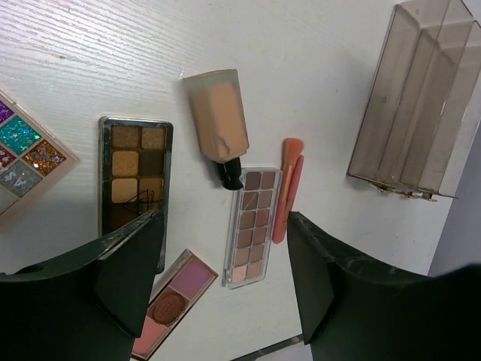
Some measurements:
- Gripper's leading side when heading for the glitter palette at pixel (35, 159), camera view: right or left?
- Left
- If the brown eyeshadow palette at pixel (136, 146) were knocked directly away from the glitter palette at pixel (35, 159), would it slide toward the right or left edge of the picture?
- Right
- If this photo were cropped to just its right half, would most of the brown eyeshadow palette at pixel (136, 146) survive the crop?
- No
